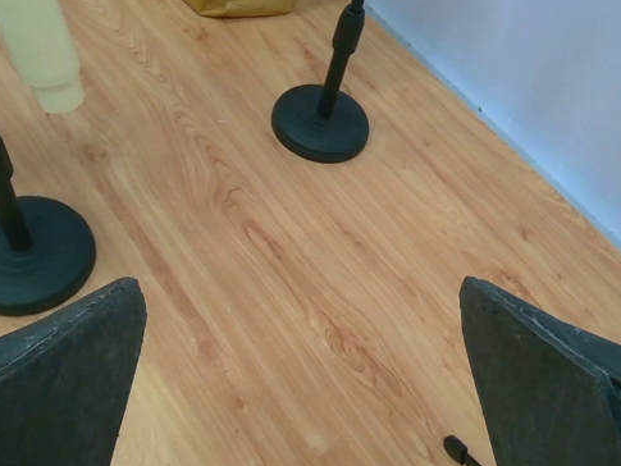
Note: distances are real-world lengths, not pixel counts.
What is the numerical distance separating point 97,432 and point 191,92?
533 mm

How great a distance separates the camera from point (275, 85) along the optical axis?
0.64m

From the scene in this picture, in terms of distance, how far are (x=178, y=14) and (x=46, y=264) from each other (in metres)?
0.38

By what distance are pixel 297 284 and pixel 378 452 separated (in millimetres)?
156

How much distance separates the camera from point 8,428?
0.08 m

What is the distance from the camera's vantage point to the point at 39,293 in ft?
1.39

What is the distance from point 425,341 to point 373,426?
3.72 inches

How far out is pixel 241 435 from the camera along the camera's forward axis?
41.1cm

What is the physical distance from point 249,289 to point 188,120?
20.9cm

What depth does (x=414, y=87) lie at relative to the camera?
0.69m

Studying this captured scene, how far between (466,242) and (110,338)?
1.595 ft

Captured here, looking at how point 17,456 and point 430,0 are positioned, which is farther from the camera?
point 430,0

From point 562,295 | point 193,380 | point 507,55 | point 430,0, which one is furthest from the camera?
point 430,0

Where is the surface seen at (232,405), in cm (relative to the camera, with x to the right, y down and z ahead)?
(-6.0, 13.2, 42.3)

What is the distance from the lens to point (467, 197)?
601 mm

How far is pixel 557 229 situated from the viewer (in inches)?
23.74

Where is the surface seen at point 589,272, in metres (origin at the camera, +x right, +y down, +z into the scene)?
(0.294, 0.041, 0.577)

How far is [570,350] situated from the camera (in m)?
0.09

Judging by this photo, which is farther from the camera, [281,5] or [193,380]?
[281,5]

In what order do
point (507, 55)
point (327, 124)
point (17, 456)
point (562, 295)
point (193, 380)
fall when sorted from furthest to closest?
point (507, 55), point (327, 124), point (562, 295), point (193, 380), point (17, 456)

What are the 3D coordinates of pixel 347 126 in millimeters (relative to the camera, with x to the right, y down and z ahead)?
(41, -117, 603)

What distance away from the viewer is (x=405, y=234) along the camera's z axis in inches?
21.80

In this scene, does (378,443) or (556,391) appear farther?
(378,443)
